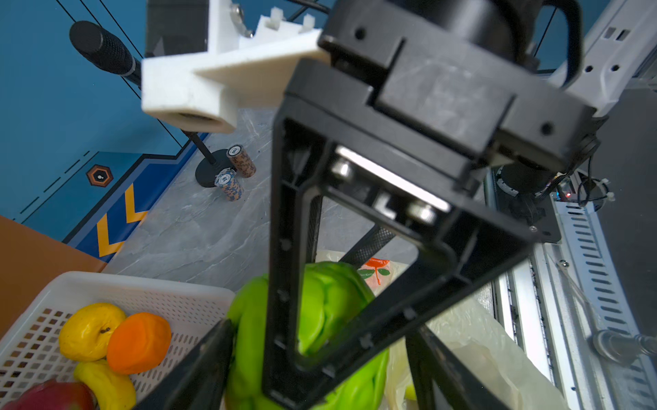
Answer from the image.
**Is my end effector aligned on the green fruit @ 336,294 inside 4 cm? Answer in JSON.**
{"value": true}

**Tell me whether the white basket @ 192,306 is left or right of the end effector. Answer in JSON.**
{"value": "left"}

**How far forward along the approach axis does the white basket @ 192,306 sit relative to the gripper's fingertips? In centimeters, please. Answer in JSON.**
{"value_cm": 16.2}

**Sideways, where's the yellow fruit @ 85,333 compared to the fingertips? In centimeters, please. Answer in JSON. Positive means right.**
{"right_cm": -33.7}

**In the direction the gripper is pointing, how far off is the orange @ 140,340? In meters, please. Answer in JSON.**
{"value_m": 0.149}

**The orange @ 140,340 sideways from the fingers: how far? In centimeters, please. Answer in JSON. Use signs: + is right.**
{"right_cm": -25.1}

